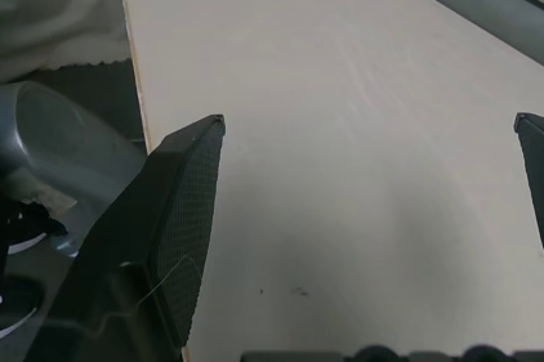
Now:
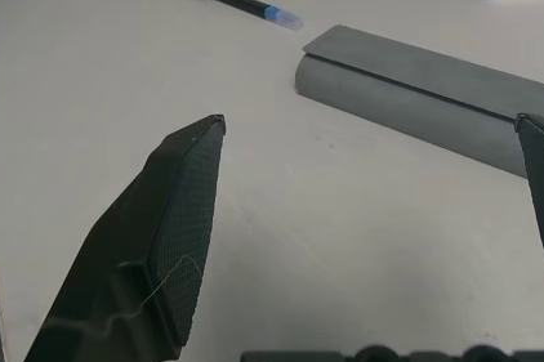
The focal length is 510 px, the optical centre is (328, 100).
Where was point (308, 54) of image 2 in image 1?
out of view
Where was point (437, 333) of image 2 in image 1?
[531, 225]
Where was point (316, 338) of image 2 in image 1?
[420, 198]
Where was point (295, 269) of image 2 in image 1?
[407, 139]
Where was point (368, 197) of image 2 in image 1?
[481, 98]
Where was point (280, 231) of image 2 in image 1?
[396, 104]
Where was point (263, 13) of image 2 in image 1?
out of view
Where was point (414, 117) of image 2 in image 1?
[540, 38]
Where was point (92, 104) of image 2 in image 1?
out of view
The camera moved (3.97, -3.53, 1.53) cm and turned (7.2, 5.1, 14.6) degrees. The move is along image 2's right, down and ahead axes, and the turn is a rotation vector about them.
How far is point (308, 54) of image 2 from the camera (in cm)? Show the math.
In image 1: out of view, so can't triangulate
Estimated depth ≈ 33.4 cm
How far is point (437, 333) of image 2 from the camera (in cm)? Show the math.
In image 1: (531, 225)
Lens distortion: small
With the camera's turn undone = (531, 225) rotated by (-7.2, -5.1, -14.6) degrees = (519, 239)
Disparity in y = 239 − 333 = -94 px
Pixels from centre = 239 − 100 = 139 px
Depth = (focal length × move down − pixels from centre × move ahead) / disparity = (510 × (-3.53) − 139 × 1.53) / (-94) = (-1800.3 − 212.67) / (-94) = -2012.97 / (-94) = 21.4 cm
